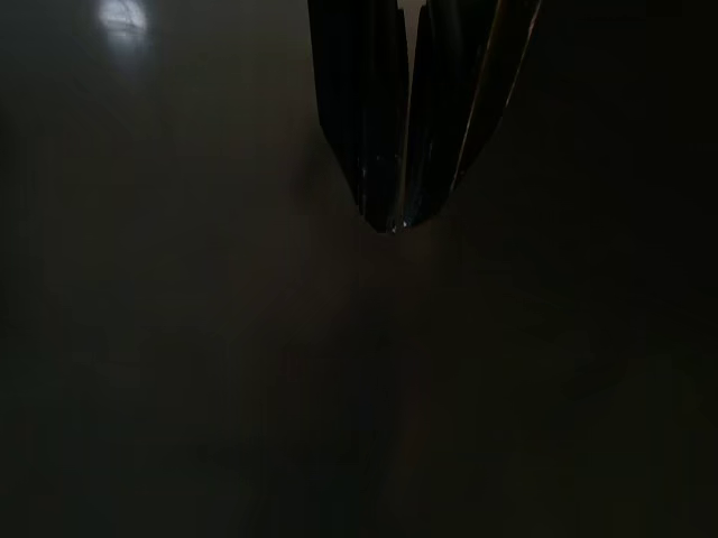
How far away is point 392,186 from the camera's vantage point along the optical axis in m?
0.089

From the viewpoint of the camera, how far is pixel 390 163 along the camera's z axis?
0.278 ft

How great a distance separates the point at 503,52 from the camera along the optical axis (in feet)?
0.228

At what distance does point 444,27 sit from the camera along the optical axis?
68 mm

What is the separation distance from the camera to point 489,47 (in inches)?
2.68

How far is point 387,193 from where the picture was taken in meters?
0.090
